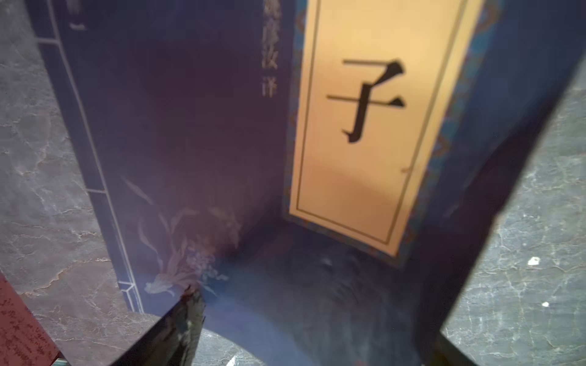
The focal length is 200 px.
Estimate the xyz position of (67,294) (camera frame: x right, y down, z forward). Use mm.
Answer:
(-227, 108, 209)

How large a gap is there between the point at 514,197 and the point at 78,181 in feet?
0.979

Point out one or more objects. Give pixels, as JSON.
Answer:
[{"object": "yellow title label", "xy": [358, 127]}]

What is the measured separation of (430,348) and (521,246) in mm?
136

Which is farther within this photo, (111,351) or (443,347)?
(111,351)

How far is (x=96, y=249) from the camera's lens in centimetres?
18.0

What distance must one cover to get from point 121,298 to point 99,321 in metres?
0.054

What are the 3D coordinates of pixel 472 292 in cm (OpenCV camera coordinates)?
(13.8, 7.9, 15.6)

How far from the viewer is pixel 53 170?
6.04 inches

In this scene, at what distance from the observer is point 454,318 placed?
16.8cm

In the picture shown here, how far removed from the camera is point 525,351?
0.174 meters

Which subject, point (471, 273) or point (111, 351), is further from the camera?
point (111, 351)

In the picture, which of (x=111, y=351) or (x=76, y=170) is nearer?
(x=76, y=170)

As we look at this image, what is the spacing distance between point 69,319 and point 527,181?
1.386ft

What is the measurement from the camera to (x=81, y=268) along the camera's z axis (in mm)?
192

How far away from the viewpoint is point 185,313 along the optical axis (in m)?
0.080

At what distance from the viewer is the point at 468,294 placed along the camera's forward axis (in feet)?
0.515

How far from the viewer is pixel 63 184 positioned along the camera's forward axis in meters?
0.157
